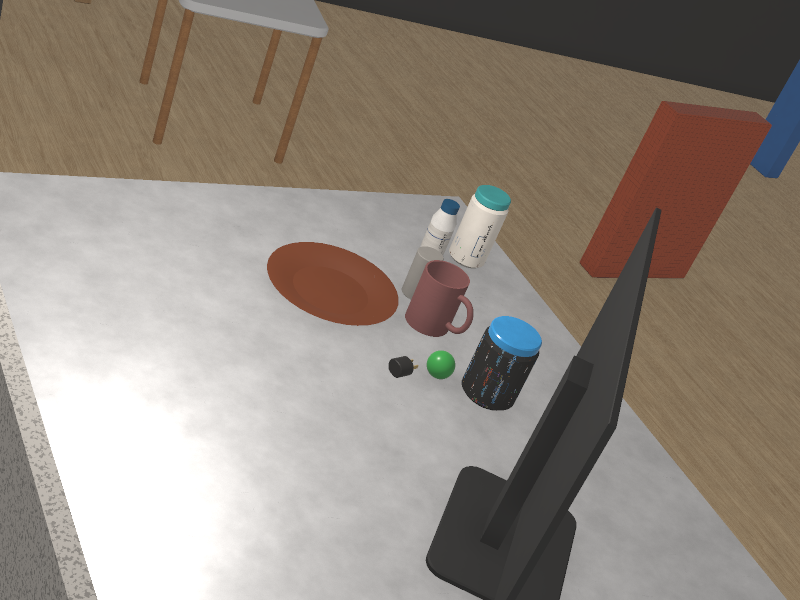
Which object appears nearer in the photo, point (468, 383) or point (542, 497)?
point (542, 497)

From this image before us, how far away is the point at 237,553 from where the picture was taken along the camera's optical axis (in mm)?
1288

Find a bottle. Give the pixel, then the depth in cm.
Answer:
[442, 226], 192.2 cm

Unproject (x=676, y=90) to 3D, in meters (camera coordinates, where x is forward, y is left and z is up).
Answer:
(5.472, -1.328, 1.006)

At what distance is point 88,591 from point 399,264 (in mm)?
1156

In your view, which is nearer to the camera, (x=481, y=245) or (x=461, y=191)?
(x=481, y=245)

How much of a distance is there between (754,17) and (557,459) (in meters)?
4.747

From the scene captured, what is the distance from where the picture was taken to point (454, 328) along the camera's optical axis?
5.783 feet

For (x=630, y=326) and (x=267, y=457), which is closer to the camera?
(x=630, y=326)

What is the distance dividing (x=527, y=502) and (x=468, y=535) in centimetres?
10.8

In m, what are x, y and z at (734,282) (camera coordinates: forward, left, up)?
(3.957, -1.162, 0.061)

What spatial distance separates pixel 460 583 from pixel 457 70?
3.595 metres

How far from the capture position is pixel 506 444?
1.617 m

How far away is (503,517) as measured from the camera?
139.5 centimetres

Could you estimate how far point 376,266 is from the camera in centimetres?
185.1

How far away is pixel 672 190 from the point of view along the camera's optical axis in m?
3.521

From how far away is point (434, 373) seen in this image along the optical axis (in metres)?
1.669

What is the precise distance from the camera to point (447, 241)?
1945mm
